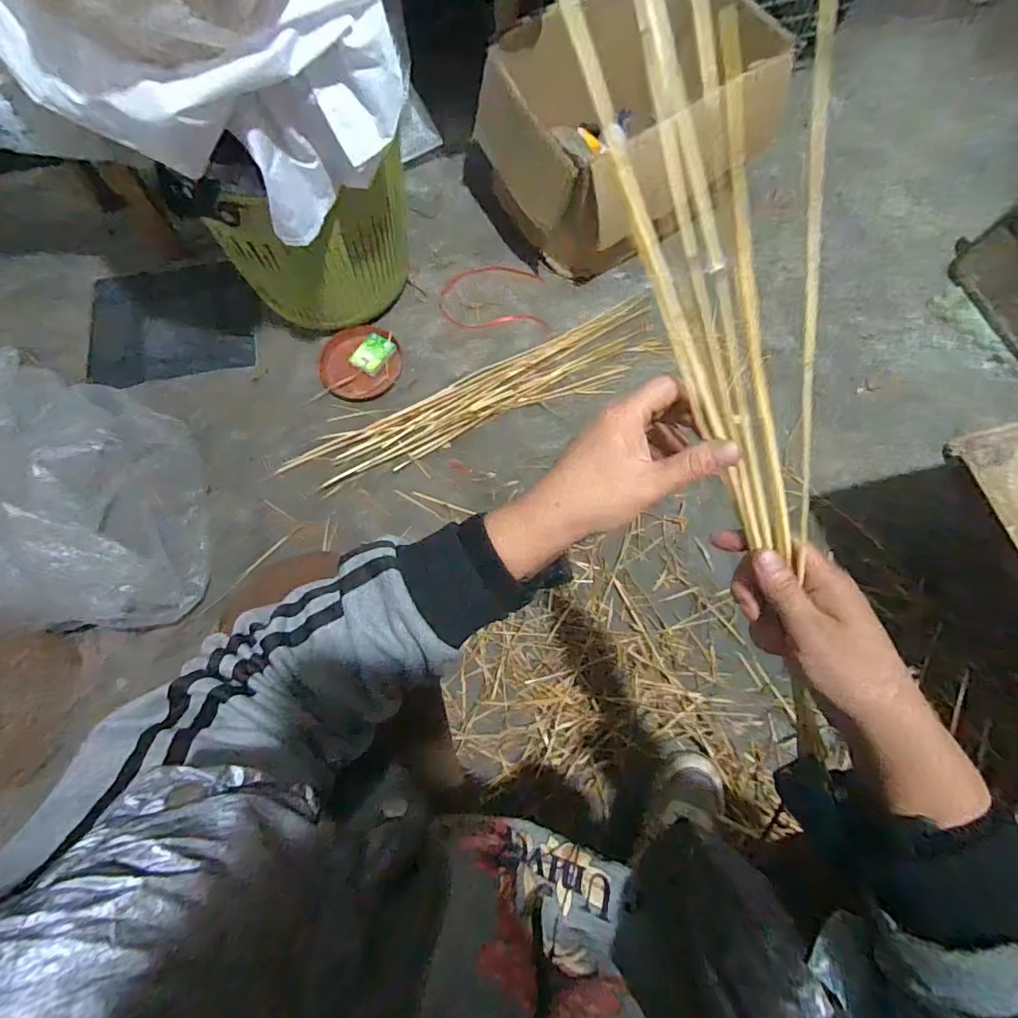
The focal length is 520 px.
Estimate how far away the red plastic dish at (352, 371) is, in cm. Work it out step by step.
Edge pixels: (318, 363), (401, 363)
True span ≈ 15.3 cm
Span in the image = 401 − 318 = 83 px
Distance from the camera = focal length × true span / span in the image = 520 × 15.3 / 83 = 95.9 cm
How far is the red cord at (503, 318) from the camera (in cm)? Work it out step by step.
Edge pixels: (440, 289), (540, 281)
True span ≈ 19.9 cm
Span in the image = √((540 − 440)² + (289 − 281)²) = 100 px
Distance from the camera = focal length × true span / span in the image = 520 × 19.9 / 100 = 103.5 cm
